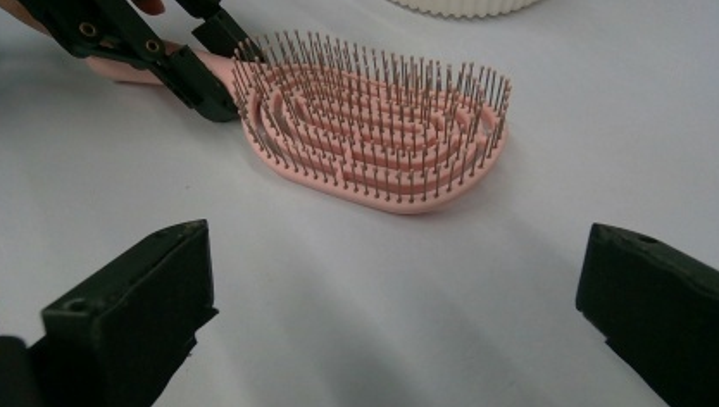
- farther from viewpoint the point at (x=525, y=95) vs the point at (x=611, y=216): The point at (x=525, y=95).
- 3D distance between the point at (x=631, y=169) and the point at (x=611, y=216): 2.7 cm.
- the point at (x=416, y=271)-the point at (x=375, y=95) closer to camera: The point at (x=416, y=271).
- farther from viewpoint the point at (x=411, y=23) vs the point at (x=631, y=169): The point at (x=411, y=23).
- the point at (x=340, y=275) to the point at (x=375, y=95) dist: 8.9 cm.
